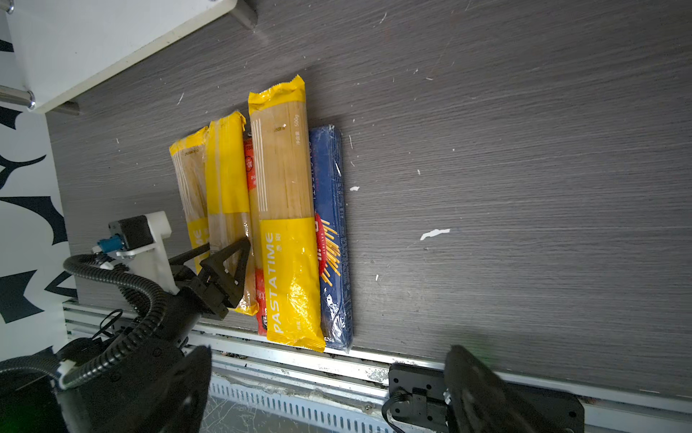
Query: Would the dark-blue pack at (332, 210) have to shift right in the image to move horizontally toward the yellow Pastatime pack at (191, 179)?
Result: no
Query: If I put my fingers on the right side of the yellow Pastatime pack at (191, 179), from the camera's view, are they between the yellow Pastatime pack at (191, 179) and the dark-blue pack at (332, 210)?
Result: yes
